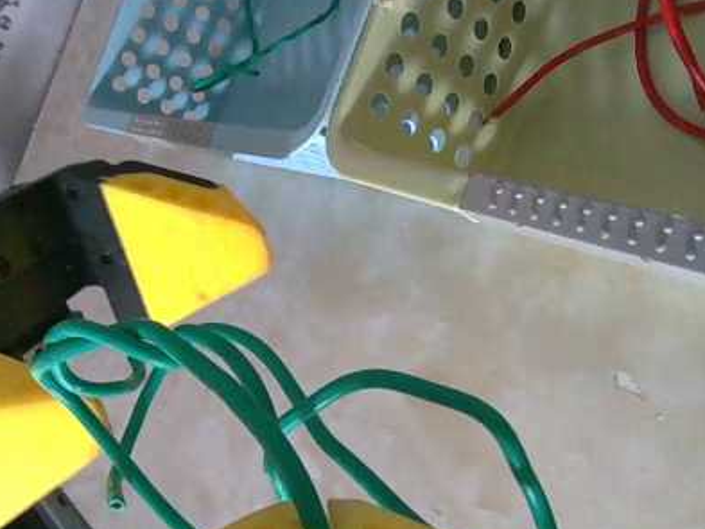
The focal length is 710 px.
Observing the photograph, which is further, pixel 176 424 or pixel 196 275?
pixel 176 424

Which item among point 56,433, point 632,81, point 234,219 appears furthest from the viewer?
point 632,81

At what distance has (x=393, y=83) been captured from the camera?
244 millimetres

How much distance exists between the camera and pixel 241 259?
8.96 inches

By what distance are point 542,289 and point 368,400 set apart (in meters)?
0.09

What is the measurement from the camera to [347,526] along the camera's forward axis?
8.2cm

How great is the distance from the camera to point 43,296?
231 millimetres

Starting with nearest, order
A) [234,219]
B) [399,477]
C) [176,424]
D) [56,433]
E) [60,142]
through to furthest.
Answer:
[56,433] < [234,219] < [399,477] < [176,424] < [60,142]

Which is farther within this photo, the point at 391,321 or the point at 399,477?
the point at 391,321

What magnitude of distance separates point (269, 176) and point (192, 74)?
0.09 meters

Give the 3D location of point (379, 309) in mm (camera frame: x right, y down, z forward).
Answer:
(11, 20, 311)

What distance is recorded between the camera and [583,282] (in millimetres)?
251

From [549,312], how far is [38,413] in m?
0.18

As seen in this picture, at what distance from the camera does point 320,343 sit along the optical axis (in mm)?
329

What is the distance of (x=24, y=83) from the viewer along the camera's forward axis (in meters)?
0.72

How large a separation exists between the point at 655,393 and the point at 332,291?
0.15m

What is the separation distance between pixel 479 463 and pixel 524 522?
2.6cm

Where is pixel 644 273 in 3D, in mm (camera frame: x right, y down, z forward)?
(96, 3, 238)

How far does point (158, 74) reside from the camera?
15.81 inches

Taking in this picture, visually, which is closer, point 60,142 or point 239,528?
point 239,528

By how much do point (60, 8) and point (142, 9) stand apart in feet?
1.33

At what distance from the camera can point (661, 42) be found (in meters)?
0.25

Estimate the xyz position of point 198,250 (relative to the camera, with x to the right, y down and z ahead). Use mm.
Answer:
(-51, -5, 230)
